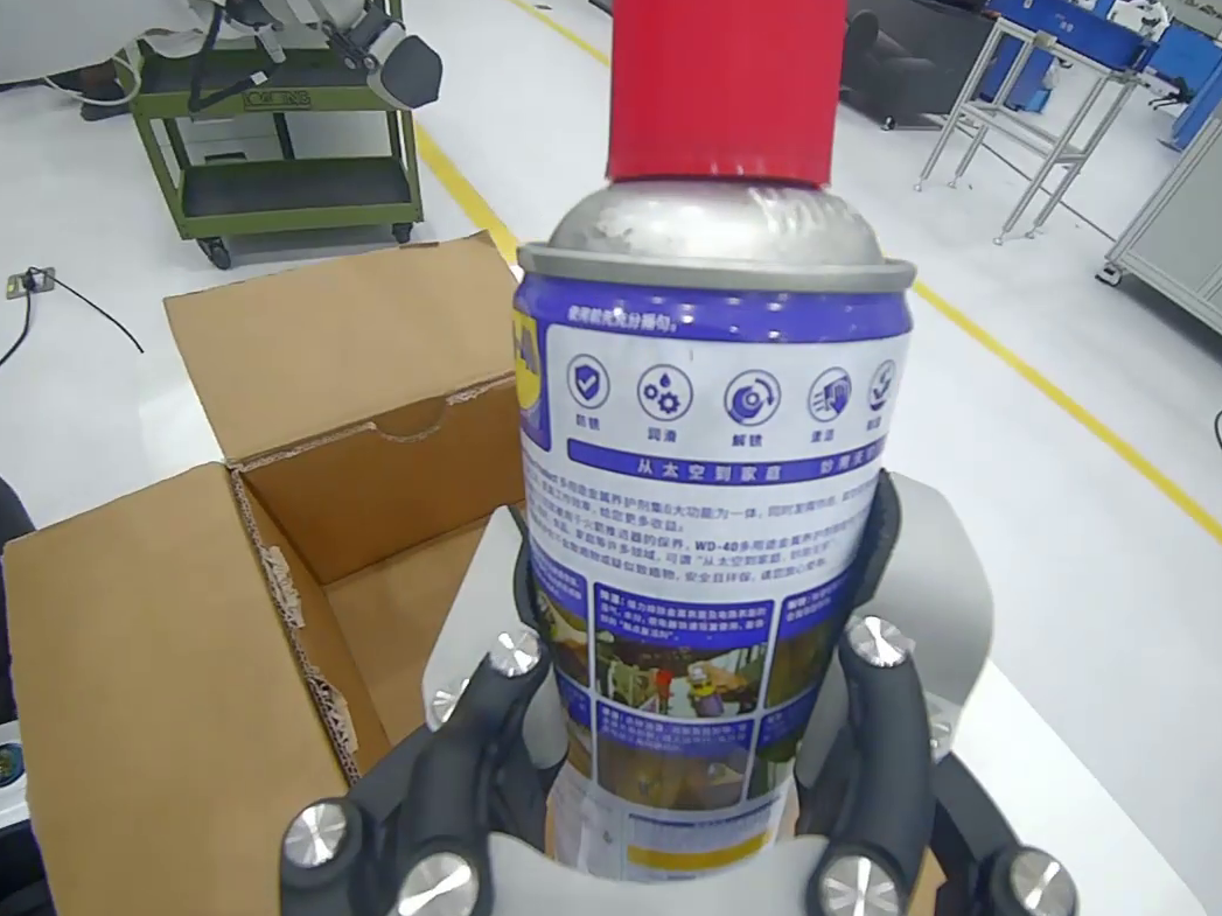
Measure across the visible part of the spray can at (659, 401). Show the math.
Real size ≈ 5.6 cm
Endpoints: (517, 395), (893, 411)
Size in the image = √((893 - 517)² + (411 - 395)²) = 376 px
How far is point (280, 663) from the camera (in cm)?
26.4
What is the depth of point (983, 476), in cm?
161.2
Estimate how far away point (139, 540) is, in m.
0.29
